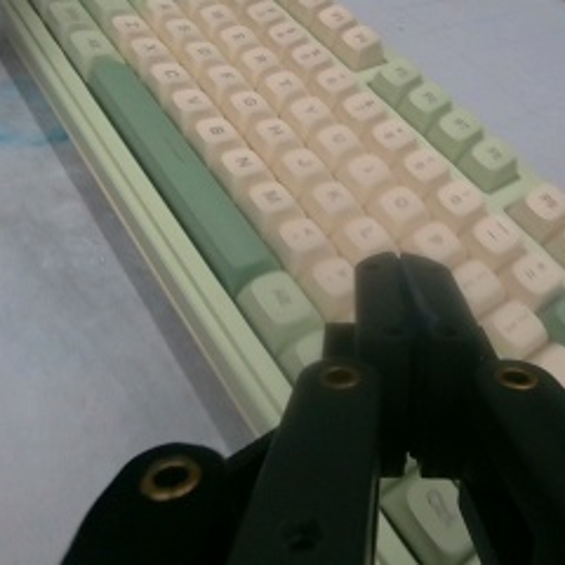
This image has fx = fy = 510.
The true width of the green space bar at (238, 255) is 1.7 cm.
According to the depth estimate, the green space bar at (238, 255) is 15.5 cm from the camera.
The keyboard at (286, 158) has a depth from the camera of 18.2 cm.
